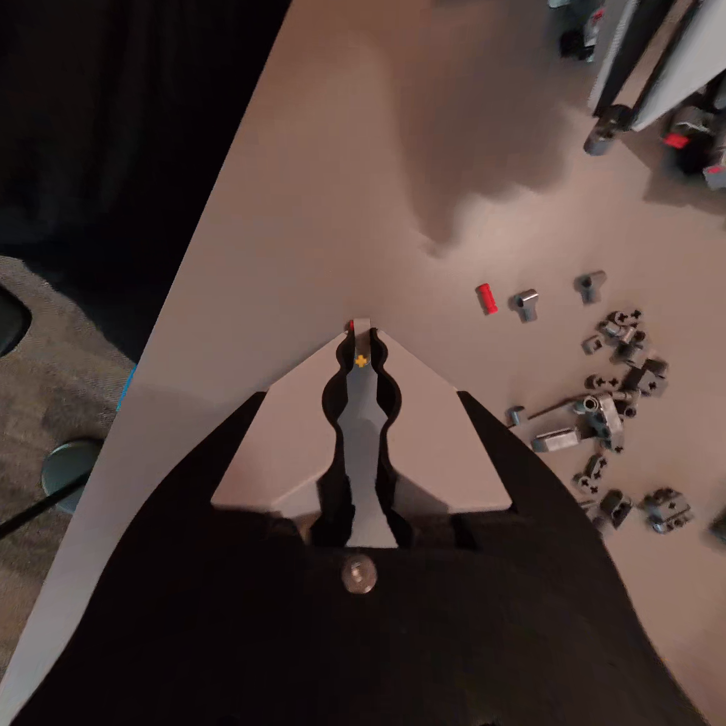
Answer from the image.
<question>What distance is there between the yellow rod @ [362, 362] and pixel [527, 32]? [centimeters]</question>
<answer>17.0 cm</answer>
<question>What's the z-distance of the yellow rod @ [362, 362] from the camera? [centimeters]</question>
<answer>15.3 cm</answer>
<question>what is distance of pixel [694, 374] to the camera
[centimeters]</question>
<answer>17.0 cm</answer>
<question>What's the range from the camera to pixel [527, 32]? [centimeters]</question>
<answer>14.0 cm</answer>
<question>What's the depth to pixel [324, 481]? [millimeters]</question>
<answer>69 mm</answer>
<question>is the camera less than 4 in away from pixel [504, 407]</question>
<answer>nope</answer>
